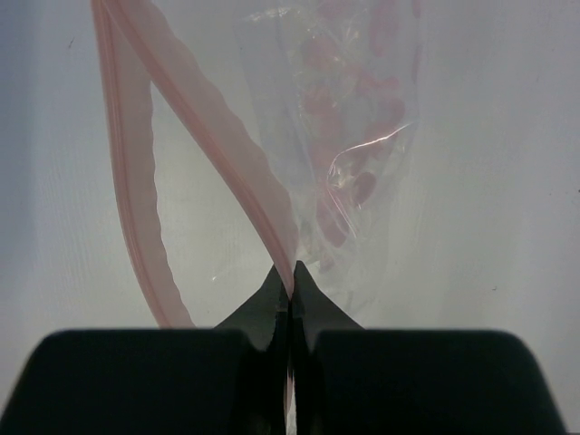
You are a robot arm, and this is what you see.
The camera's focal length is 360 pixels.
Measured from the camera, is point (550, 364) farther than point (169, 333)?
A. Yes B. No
A

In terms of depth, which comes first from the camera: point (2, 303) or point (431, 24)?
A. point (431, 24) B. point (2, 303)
A

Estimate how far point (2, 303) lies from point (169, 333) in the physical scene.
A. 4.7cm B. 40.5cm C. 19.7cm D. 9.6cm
B

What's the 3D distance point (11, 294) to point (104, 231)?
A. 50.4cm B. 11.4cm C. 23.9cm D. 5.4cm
B

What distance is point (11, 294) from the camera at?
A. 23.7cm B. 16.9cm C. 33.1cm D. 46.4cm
C

